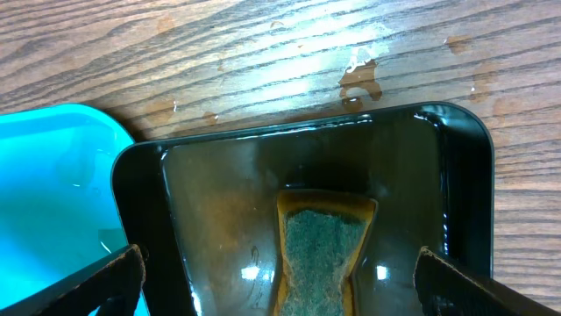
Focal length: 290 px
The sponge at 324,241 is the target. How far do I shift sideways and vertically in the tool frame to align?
You'd move 2.5 cm right and 3.4 cm down.

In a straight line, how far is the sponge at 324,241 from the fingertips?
Something like 6.4 cm.

